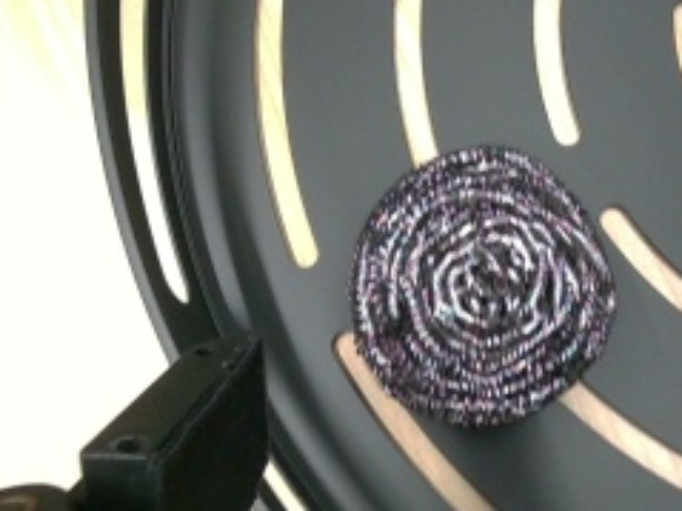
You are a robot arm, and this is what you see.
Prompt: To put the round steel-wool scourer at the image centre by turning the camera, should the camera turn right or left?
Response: right

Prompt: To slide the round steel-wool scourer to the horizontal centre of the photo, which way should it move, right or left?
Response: left

